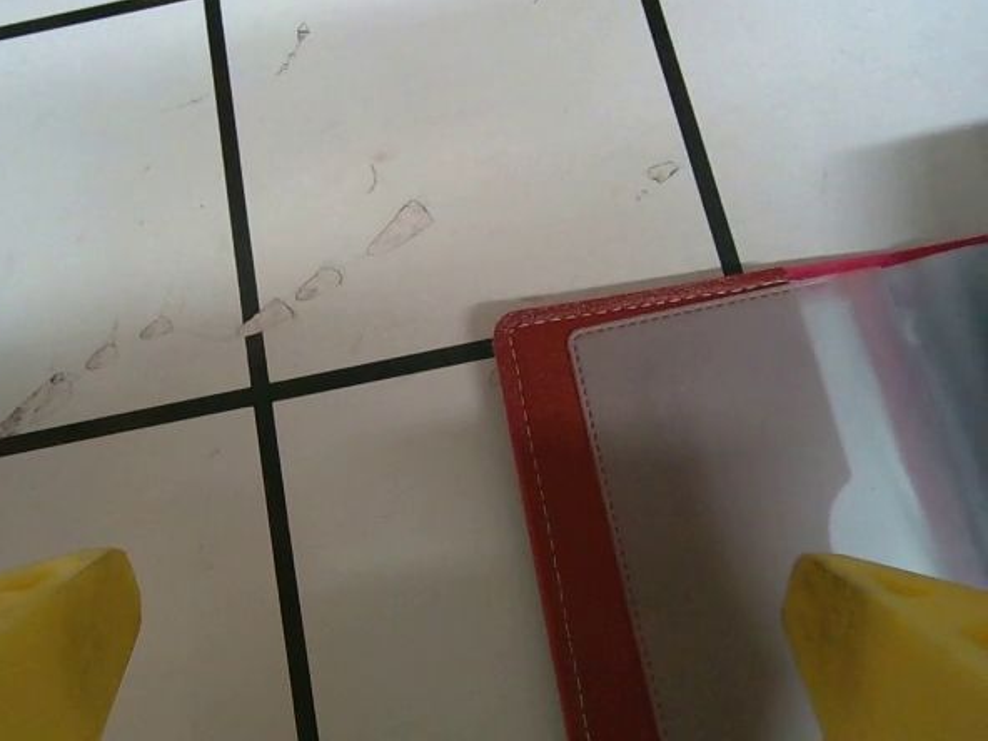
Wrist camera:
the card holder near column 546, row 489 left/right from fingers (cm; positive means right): 1.6
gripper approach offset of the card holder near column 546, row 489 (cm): 2.9
